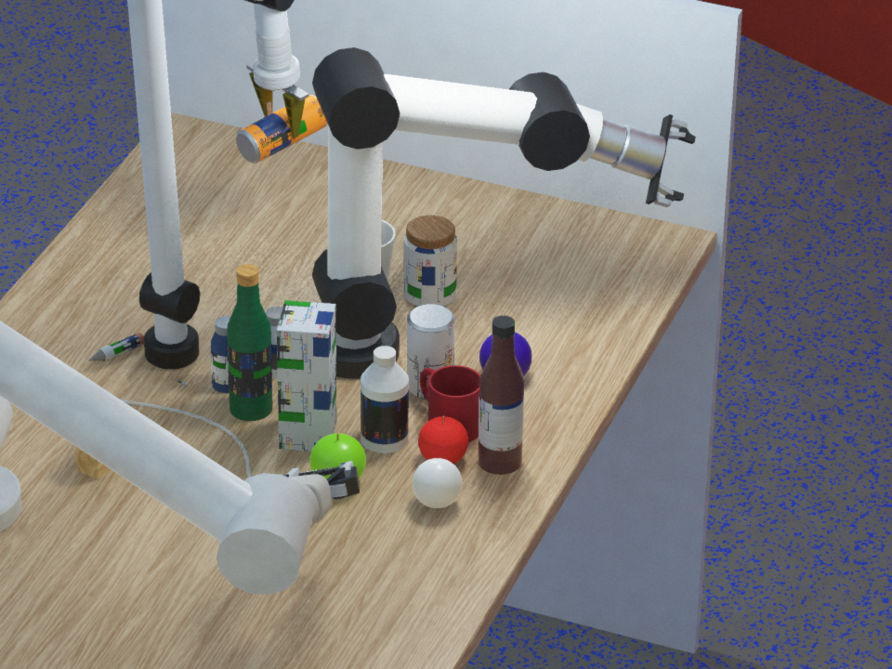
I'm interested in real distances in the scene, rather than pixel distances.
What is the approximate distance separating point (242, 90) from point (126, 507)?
3.190 feet

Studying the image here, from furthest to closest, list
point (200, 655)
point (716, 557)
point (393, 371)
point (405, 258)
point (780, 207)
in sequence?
point (780, 207) > point (716, 557) > point (405, 258) > point (393, 371) > point (200, 655)

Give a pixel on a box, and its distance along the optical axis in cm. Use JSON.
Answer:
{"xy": [306, 373], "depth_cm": 472.0}

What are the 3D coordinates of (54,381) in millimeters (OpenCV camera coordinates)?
(-487, 58, 4368)

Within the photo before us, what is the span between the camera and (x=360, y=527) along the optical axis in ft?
15.286

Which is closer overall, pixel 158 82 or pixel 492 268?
pixel 158 82

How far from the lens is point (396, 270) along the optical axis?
5.157m

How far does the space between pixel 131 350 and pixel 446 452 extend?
0.529 metres

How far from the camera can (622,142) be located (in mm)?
4885

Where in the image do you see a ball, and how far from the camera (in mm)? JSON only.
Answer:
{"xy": [437, 483], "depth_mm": 4651}

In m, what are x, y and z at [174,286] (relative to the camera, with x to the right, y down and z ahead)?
(-0.377, -0.066, 4.882)

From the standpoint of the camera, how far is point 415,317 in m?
4.846

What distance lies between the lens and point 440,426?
4.741 m

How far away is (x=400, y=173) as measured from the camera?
537.6 centimetres

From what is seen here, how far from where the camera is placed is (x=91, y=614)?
4.505 m

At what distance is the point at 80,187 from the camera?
6.844m

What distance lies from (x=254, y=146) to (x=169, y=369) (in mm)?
342

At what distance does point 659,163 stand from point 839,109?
7.483ft

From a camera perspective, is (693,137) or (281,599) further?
(693,137)
